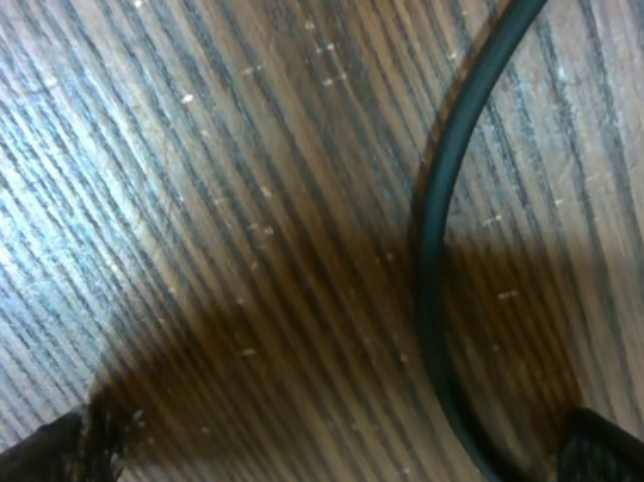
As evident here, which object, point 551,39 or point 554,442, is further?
point 554,442

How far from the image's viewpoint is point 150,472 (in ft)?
0.34

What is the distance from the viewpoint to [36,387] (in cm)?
9.7

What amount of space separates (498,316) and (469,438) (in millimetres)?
24

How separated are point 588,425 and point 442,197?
43mm

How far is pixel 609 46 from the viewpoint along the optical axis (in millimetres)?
73

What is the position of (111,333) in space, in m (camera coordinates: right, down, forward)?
(-0.035, 0.015, 0.093)

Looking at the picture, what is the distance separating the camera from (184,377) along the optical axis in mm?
95

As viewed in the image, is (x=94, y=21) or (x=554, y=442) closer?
(x=94, y=21)

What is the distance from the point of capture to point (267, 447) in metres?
0.10

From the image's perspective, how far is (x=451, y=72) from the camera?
75mm

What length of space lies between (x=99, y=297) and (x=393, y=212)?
49 mm

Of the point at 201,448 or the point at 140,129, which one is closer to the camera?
the point at 140,129

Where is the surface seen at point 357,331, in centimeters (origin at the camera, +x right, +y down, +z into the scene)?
(0.6, 1.5, 9.0)

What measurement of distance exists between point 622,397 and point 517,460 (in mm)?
22

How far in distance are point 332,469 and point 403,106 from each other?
0.07m

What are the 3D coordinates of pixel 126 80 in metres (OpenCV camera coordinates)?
(-0.027, -0.022, 0.078)

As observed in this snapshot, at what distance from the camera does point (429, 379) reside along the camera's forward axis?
0.09 m

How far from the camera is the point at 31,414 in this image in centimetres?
9.9

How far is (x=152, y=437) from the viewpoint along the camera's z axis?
0.328 feet

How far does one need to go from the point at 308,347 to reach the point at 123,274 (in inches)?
1.25
